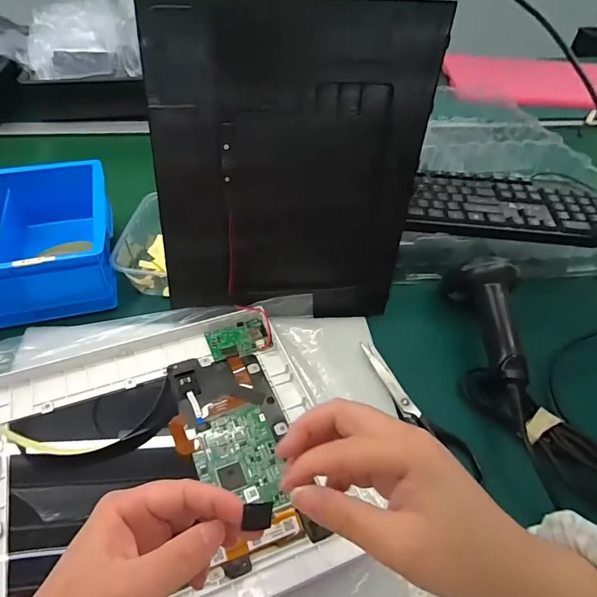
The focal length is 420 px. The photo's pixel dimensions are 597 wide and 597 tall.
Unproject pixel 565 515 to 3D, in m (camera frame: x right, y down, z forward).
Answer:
(0.131, 0.109, 0.215)

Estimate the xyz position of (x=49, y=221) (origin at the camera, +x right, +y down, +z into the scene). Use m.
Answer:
(-0.357, -0.108, 0.566)

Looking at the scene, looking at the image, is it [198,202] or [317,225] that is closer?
[198,202]

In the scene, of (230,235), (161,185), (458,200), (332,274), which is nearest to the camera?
(161,185)

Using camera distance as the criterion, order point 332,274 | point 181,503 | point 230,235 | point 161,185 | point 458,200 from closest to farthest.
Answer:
point 181,503 → point 161,185 → point 230,235 → point 332,274 → point 458,200

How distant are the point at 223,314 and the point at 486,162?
1.797 ft

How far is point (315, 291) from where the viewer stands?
0.459 meters

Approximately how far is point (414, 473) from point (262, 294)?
0.959 ft

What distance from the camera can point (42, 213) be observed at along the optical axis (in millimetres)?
555

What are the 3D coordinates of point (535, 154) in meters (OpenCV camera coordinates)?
(0.391, -0.236, 0.751)

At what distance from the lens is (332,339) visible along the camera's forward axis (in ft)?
1.484

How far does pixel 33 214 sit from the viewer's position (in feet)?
1.782

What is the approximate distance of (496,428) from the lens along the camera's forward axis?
0.396m

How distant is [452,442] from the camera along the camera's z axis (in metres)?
0.386

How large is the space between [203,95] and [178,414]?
0.273 meters

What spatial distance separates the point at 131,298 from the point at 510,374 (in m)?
0.407

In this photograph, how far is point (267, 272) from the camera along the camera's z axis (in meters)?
0.438

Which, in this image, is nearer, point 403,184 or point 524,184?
point 403,184

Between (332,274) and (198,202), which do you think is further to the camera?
(332,274)

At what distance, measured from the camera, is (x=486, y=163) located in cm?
74.3

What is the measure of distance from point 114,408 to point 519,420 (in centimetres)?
36.5

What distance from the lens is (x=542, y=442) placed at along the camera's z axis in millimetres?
397

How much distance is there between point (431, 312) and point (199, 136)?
320 mm
